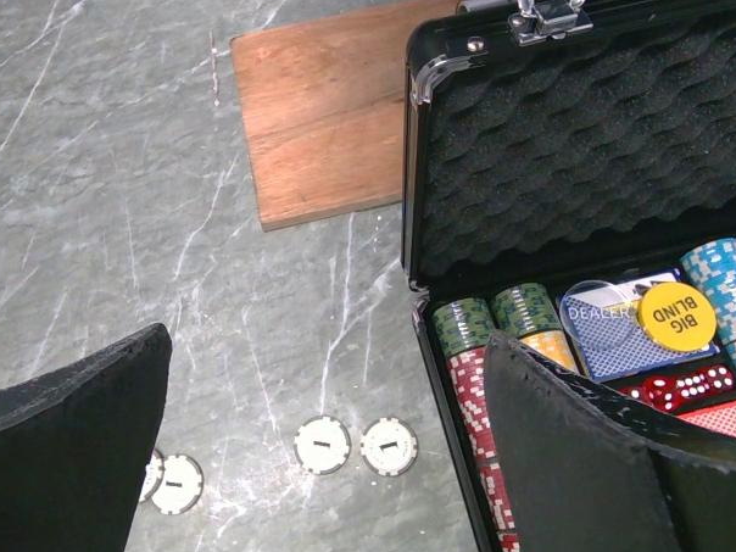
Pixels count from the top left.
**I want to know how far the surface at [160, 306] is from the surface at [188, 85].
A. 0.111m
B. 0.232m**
B. 0.232m

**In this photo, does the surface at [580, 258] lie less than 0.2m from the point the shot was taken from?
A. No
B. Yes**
A. No

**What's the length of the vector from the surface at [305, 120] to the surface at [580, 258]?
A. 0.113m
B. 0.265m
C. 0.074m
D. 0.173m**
B. 0.265m

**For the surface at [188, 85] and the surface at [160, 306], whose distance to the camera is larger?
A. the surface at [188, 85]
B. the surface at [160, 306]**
A. the surface at [188, 85]

